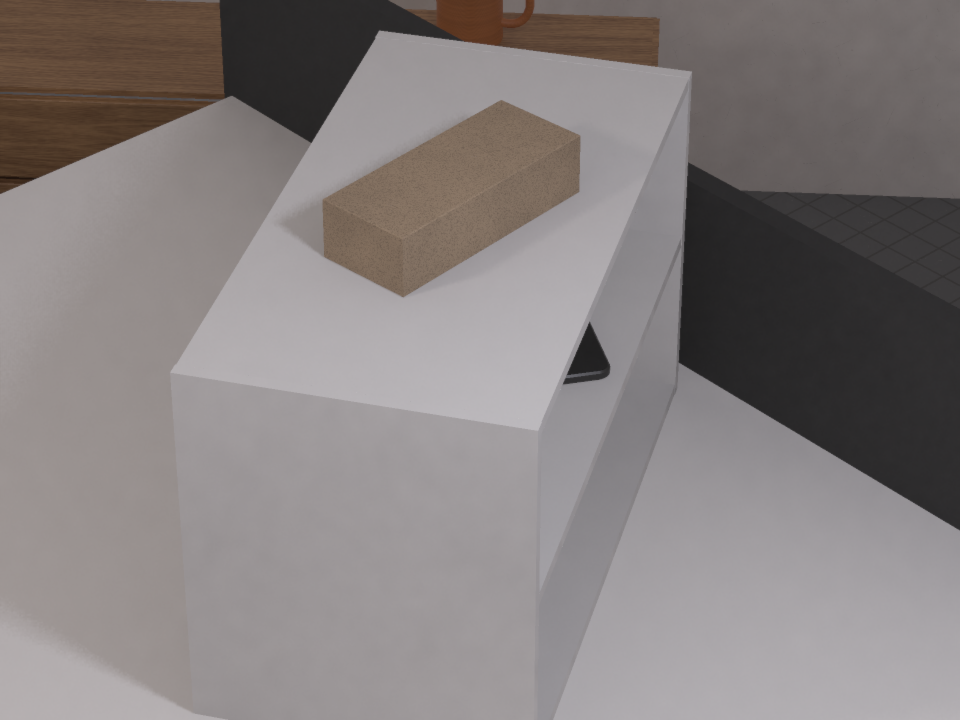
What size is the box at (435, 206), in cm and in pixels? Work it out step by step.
Real size: about 19.9 cm
Opposite edges: (337, 262), (570, 131)
Apparent size = sqrt((570 - 337)^2 + (262 - 131)^2) = 267 px
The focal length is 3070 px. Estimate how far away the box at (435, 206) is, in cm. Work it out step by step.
Depth = focal length * real size / apparent size = 3070 * 19.9 / 267 = 228.8 cm
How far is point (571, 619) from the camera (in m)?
2.28
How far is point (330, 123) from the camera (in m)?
2.31
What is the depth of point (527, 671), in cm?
210.6
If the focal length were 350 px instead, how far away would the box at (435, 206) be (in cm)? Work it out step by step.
Depth = focal length * real size / apparent size = 350 * 19.9 / 267 = 26.1 cm
